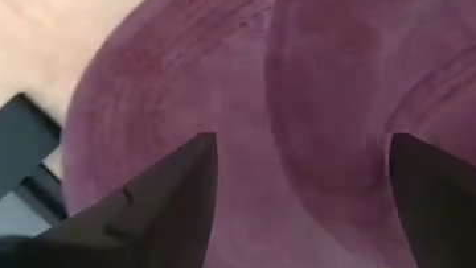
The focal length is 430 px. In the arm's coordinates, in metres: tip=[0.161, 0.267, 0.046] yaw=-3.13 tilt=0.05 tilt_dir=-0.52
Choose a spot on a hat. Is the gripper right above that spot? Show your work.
Hat: at (413, 7)
Going straight down, the gripper lands at: (303, 70)
Error right in the picture: about 0.036 m
Error up in the picture: about 0.029 m
Picture right, in the arm's axes = (cos(yaw), sin(yaw)) = (cos(-3.13), sin(-3.13)) = (-1.000, -0.012)
Picture up, in the arm's axes = (-sin(yaw), cos(yaw)) = (0.012, -1.000)
Move = error right * picture right + error up * picture up = 0.036 * (-1.000, -0.012) + 0.029 * (0.012, -1.000) = (-0.036, -0.029) m
New position = tip + move = (0.161, 0.267) + (-0.036, -0.029) = (0.125, 0.238) m
Distance to move = sqrt((-0.036)^2 + (-0.029)^2) = 0.046 m
Lined up (within 0.02 m)? 0.046 >= 0.02, so no
